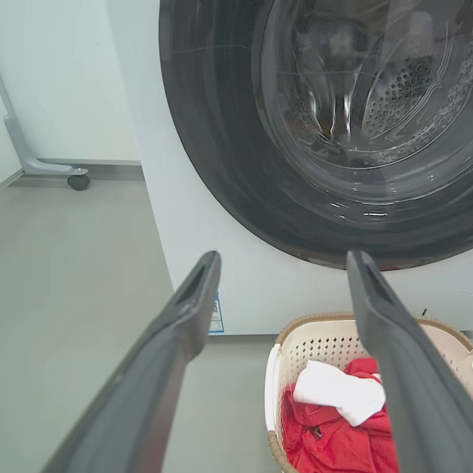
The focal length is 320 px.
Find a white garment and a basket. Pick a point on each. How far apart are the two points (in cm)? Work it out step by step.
White garment: pixel (326, 386), depth ≈ 46.3 cm
Basket: pixel (317, 337), depth ≈ 51.6 cm
Offset across the image ≈ 5.8 cm
Depth offset = 51.6 − 46.3 = 5.3 cm
Distance = √(offset across the image² + depth offset²) = √(5.8² + 5.3²) = 7.9 cm
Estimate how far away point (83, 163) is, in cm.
107.5
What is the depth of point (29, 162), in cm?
101.8
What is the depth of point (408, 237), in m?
0.455
